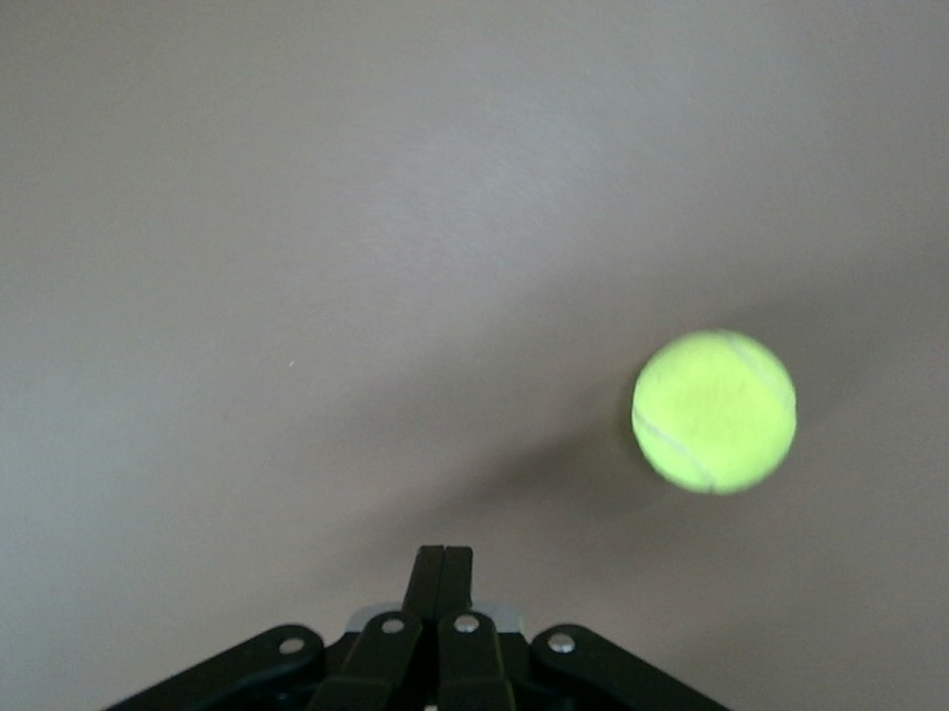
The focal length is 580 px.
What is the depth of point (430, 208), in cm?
25.3
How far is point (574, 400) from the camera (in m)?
0.261
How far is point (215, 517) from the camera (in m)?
0.285
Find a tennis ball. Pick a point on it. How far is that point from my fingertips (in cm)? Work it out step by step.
Where the fingertips would meet: at (443, 579), depth ≈ 16.4 cm
Tennis ball: at (713, 396), depth ≈ 21.5 cm
Ahead = object depth − fingertip depth = 21.5 − 16.4 = 5.1 cm
Right of the fingertips ≈ 9.8 cm
Down from the fingertips ≈ -4.9 cm
Total distance = √(ahead² + right² + down²) = √(5.1² + 9.8² + (-4.9)²) = 12.1 cm
